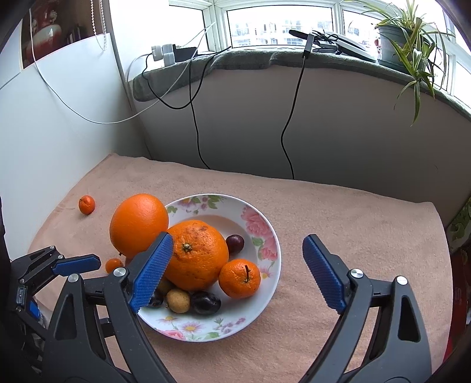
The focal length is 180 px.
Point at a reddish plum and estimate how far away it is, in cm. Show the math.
Position in the image: (235, 243)
Opposite edges: (233, 234), (238, 253)
Span in the image = sqrt((238 - 233)^2 + (253 - 234)^2) = 20 px
Real span ≈ 2.2 cm
Distance from the camera = focal length * real span / span in the image = 180 * 2.2 / 20 = 19.8 cm
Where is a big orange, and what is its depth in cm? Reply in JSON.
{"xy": [139, 225], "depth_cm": 15.6}
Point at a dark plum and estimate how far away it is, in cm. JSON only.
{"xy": [205, 303], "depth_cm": 13.8}
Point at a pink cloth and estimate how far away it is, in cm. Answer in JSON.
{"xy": [338, 218], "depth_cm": 21.7}
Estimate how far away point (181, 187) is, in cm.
30.7
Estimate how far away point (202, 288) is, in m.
0.149
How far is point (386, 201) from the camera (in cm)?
21.9
